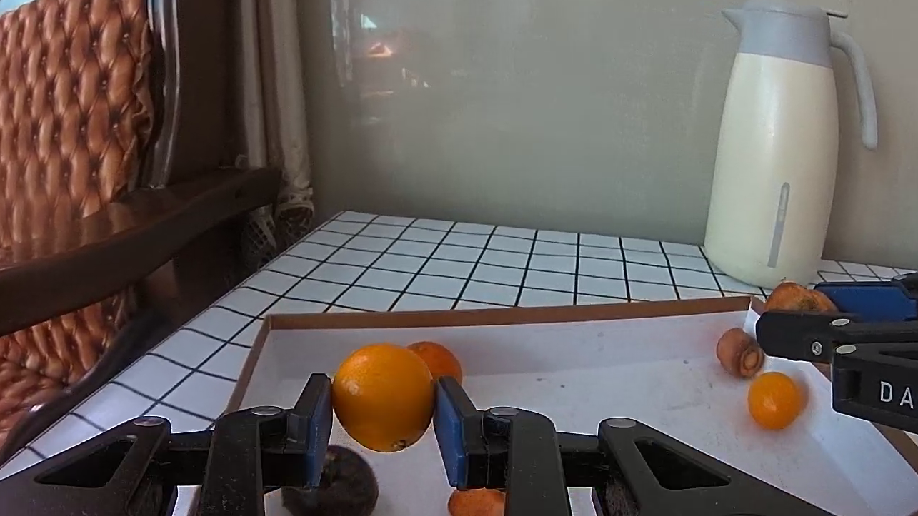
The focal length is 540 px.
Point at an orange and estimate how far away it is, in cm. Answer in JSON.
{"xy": [382, 390], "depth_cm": 14.2}
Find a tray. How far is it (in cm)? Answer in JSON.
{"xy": [581, 367], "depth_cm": 32.6}
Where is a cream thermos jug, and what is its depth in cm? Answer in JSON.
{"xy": [775, 167], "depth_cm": 38.4}
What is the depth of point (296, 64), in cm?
63.8
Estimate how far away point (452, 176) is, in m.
0.652
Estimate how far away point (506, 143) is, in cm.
61.5
